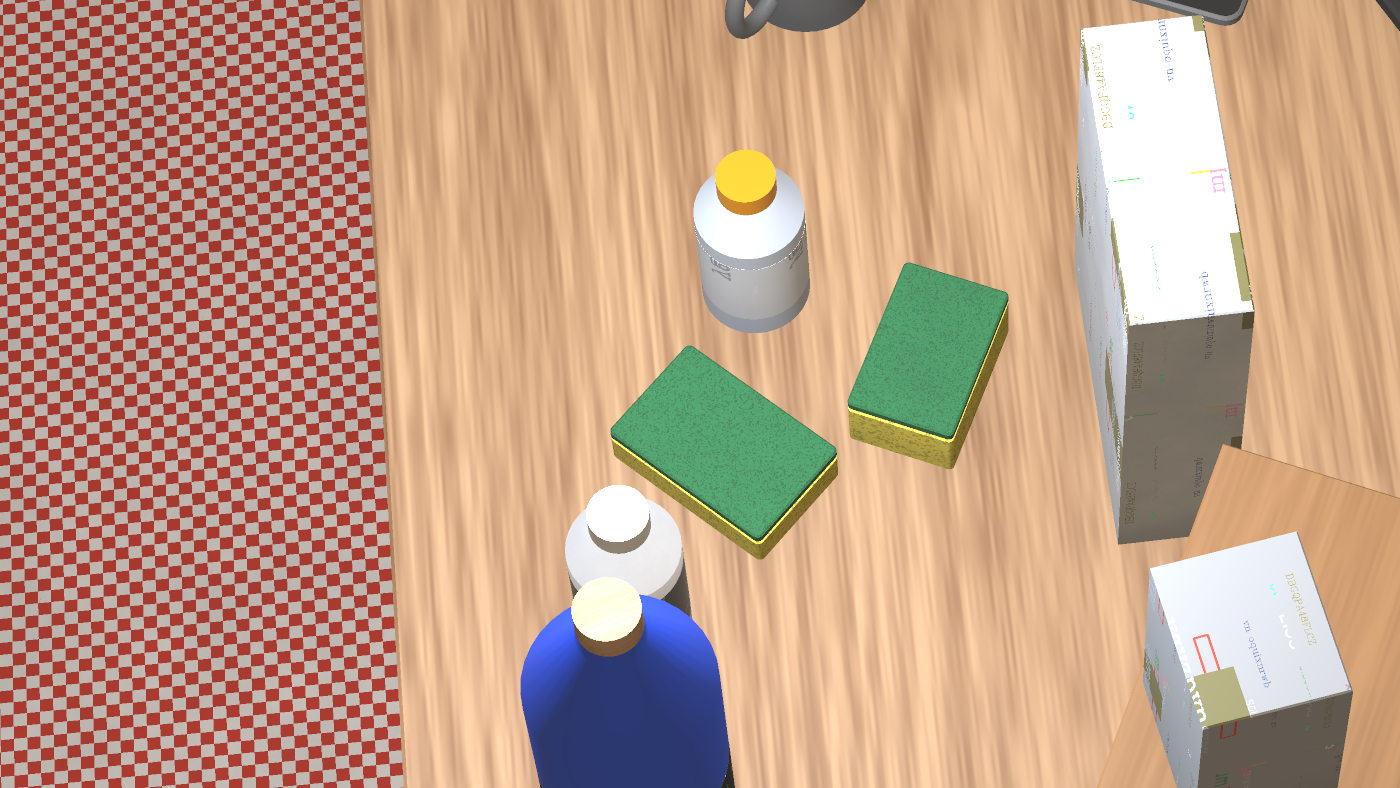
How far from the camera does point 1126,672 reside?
230.9 centimetres

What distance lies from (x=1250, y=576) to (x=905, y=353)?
0.40 m

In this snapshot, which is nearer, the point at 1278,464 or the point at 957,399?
the point at 1278,464

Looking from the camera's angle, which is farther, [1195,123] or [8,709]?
[8,709]

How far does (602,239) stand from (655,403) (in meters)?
0.12

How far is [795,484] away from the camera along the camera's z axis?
2335mm

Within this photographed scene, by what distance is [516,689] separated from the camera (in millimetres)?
2323

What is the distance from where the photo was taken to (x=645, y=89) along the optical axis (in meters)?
2.48

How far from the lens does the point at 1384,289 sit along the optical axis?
239.8 cm

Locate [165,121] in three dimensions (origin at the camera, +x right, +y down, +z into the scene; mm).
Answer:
(-401, -205, 3538)

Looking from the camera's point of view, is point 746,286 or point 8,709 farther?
point 8,709

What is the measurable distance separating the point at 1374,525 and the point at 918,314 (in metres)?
0.32

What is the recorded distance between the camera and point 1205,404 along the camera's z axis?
221.3 centimetres

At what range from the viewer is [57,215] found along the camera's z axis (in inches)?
138.01

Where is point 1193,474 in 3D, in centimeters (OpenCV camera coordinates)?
(23.9, 3.9, 227.8)

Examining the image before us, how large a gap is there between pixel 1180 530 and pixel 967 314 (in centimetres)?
15.2

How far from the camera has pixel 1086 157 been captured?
2.26 m
